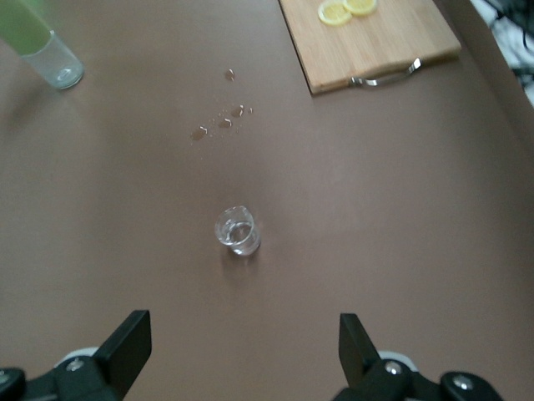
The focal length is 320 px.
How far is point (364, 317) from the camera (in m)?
0.383
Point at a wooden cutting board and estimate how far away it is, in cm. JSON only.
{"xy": [379, 43], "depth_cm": 52.3}
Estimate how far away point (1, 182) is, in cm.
55.3
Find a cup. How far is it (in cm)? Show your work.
Location: (236, 230)
Edges: (219, 239), (254, 225)
Span in pixels = √((254 - 219)² + (239 - 225)²) = 38 px
Real span ≈ 5.5 cm
Depth = focal length · real span / span in pixels = 320 · 5.5 / 38 = 46.3 cm
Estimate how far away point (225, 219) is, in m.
0.462
